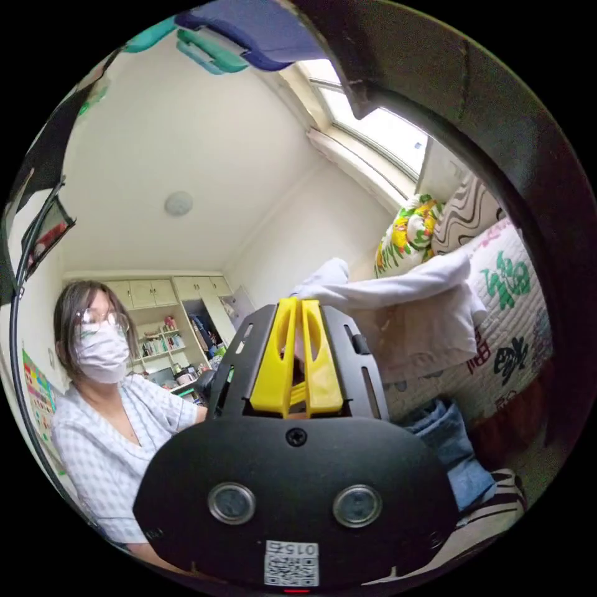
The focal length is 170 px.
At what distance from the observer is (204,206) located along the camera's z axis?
267.7 cm

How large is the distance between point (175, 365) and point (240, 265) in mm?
3006

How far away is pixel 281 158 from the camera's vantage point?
2.651 m

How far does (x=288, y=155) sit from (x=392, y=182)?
2.046 m

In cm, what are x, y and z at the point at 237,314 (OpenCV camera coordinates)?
(-174.3, 34.3, 483.2)

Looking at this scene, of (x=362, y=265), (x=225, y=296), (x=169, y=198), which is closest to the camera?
(x=169, y=198)

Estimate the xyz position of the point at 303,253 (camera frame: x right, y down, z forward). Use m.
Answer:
(0.115, -1.073, 3.747)

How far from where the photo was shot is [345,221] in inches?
127.16

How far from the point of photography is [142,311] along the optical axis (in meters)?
2.706

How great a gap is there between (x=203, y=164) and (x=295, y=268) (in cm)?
274.0

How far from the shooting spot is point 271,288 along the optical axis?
423.3cm

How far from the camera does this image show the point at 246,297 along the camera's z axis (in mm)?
4623

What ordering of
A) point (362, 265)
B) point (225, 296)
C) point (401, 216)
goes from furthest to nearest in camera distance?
1. point (225, 296)
2. point (362, 265)
3. point (401, 216)

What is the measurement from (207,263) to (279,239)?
205.2 centimetres

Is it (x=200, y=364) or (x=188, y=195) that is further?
(x=200, y=364)

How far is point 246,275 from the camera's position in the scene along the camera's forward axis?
452.5 centimetres

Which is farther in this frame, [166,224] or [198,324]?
[198,324]

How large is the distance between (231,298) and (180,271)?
1635 mm

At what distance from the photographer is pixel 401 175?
70.54 inches

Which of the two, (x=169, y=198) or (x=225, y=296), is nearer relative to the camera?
(x=169, y=198)

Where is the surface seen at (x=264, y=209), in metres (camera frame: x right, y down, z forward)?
(-0.809, -2.197, 3.786)

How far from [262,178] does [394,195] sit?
7.996ft

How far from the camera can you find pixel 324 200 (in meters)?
3.336
